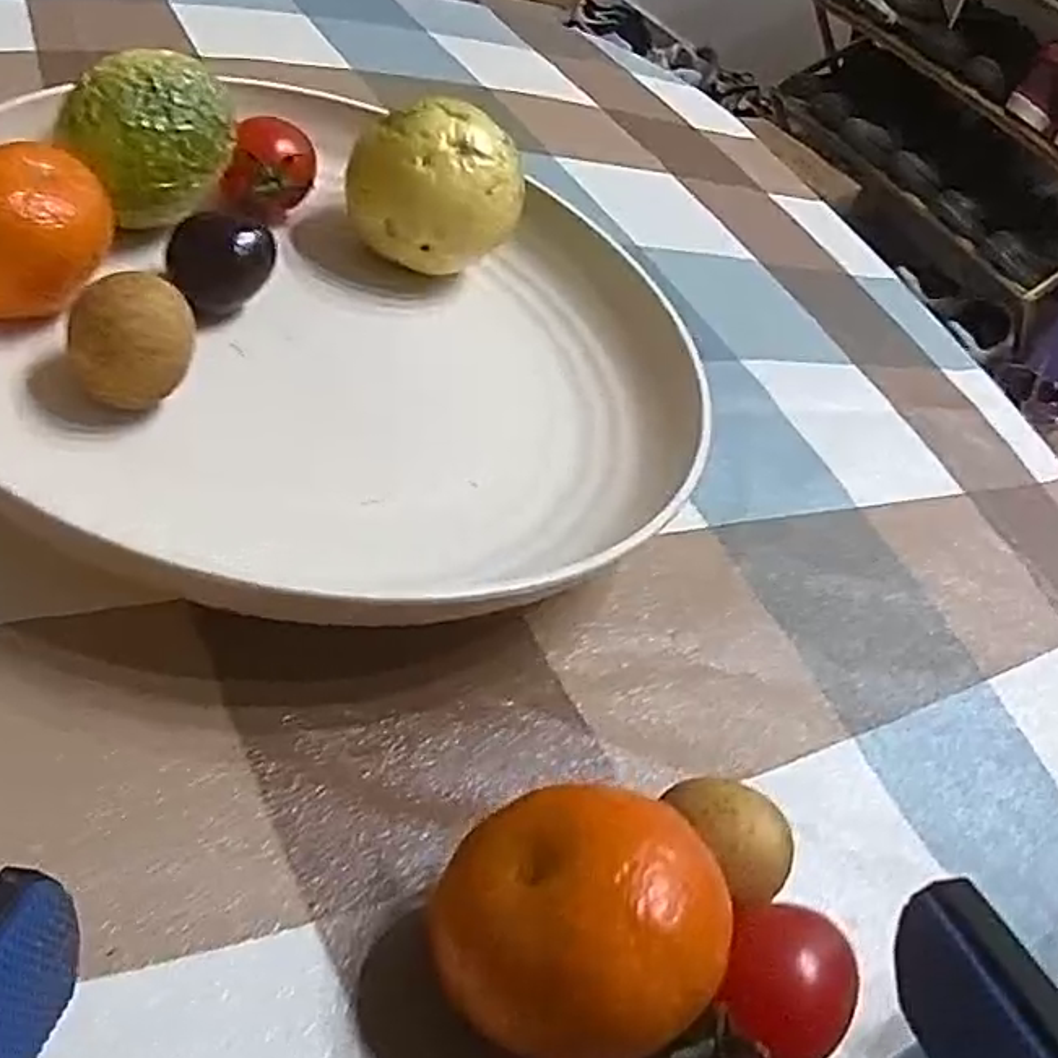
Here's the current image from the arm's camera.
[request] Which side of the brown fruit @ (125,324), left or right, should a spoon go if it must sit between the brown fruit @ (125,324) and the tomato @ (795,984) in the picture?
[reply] Right
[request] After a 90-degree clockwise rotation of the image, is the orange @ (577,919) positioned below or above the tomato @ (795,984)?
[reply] Above
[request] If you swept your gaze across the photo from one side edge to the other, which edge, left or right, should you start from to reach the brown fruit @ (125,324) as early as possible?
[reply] Left
